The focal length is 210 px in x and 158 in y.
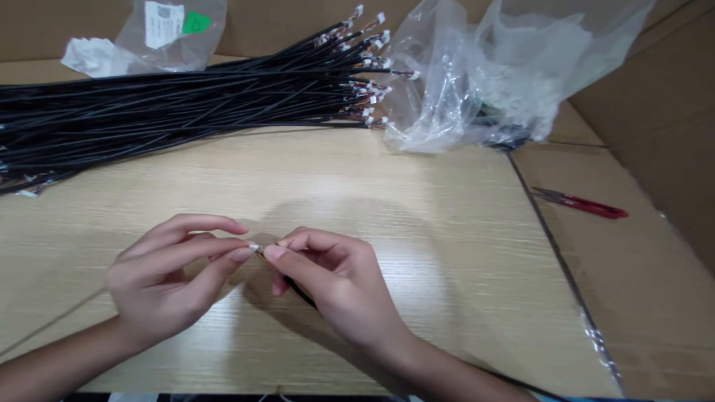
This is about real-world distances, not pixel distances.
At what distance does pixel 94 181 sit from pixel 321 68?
34.3cm

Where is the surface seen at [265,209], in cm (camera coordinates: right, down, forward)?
(-10.6, 1.4, 22.8)

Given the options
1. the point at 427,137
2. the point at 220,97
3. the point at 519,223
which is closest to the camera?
the point at 220,97

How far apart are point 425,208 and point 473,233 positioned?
6.5 cm

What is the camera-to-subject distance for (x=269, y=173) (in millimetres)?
250

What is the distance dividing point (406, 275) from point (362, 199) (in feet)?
0.400

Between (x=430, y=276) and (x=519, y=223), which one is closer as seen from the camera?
(x=430, y=276)

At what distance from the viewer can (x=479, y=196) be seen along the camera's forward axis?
1.148 ft

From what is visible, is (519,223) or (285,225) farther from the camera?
(519,223)

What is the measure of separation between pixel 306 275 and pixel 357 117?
31.9cm

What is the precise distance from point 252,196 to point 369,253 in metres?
0.160

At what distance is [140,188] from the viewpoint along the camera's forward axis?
18.0 cm

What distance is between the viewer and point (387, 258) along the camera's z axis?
25.4 cm

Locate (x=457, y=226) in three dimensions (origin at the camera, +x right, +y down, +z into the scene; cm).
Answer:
(11.2, 4.2, 31.1)

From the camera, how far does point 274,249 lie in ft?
0.439

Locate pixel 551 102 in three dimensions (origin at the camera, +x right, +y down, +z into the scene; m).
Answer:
(0.245, -0.177, 0.399)

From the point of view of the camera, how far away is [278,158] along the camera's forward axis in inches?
10.53

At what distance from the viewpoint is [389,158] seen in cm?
33.4

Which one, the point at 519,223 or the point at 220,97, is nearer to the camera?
the point at 220,97

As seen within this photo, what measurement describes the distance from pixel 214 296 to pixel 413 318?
0.655 ft

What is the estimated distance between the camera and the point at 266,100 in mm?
258

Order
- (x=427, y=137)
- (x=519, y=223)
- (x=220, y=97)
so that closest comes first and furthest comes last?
(x=220, y=97) < (x=427, y=137) < (x=519, y=223)

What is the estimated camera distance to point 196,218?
11.0 centimetres
